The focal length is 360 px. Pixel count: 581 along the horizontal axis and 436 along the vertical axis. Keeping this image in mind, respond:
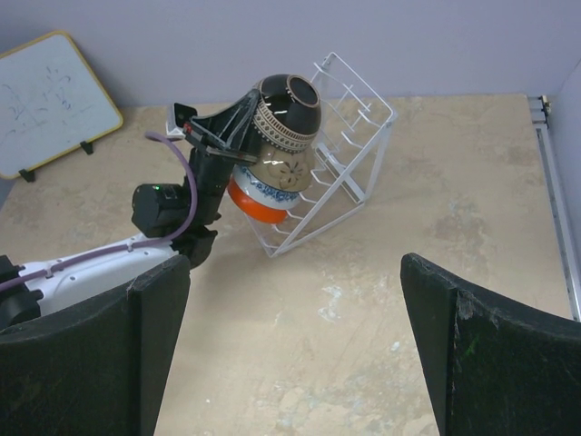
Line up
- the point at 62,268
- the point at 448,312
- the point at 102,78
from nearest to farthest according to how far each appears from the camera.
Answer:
1. the point at 448,312
2. the point at 62,268
3. the point at 102,78

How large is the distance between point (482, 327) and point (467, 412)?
2.6cm

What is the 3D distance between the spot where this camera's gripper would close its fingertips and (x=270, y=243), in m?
0.492

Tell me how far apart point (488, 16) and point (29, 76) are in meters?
0.878

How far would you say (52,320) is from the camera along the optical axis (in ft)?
0.281

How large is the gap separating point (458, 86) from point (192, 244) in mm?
592

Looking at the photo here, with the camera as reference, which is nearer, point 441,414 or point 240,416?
point 441,414

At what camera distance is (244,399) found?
535 millimetres

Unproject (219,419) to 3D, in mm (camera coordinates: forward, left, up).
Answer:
(529, 116, -294)

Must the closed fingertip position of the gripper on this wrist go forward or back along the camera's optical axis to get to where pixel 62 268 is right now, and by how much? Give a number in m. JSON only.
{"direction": "forward", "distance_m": 0.257}

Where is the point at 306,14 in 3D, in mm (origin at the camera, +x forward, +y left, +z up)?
(614, -17, 363)

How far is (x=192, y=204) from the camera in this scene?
47.9 cm

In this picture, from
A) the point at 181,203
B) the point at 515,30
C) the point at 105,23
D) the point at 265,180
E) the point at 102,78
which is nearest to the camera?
the point at 181,203

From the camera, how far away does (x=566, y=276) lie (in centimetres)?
53.8

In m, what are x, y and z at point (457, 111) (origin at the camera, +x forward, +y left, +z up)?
(0.695, -0.317, 0.219)

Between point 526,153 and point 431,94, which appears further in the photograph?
point 431,94

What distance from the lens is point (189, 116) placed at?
1.744ft

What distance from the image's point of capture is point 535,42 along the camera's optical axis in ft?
1.982

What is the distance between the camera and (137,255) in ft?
1.510

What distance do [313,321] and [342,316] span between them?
0.047 m

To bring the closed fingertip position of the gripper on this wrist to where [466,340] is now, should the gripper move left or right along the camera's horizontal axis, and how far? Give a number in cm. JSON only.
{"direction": "right", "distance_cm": 4.3}

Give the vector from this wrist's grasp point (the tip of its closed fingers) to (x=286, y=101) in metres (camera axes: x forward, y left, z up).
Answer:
(0.300, 0.012, 0.169)

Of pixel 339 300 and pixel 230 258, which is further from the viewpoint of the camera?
pixel 230 258

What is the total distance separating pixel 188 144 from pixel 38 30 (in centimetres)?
36.5

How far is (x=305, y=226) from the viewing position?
639mm

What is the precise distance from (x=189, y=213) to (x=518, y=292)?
19.72 inches

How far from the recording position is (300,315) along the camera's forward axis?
57.5cm
